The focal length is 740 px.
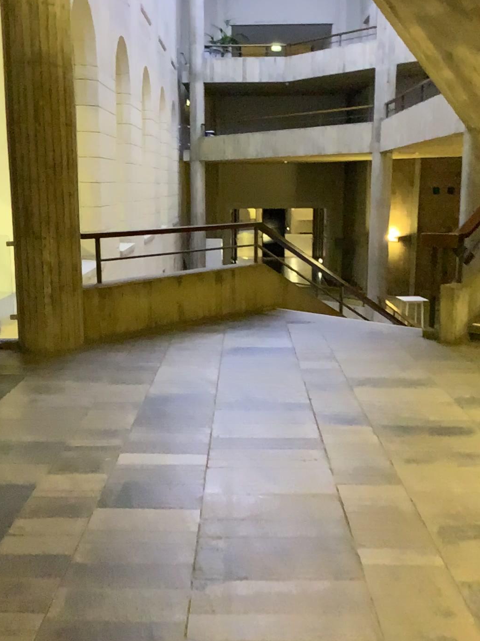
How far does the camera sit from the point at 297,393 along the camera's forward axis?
4.79m

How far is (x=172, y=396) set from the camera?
474 cm

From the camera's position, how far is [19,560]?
8.79 feet

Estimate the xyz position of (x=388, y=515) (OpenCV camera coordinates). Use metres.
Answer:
(0.61, 0.80, 3.08)

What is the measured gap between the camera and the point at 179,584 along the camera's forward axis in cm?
255

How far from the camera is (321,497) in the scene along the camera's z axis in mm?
3241

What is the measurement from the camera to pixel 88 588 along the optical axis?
8.24 feet

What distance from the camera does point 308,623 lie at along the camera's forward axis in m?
2.33

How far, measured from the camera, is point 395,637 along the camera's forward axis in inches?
88.9

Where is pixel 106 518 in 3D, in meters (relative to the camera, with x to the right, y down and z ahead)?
(-0.54, 0.80, 3.02)

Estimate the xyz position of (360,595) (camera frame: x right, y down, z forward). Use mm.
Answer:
(400, 911, 2486)

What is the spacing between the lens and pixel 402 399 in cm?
463

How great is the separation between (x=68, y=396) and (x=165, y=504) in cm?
178
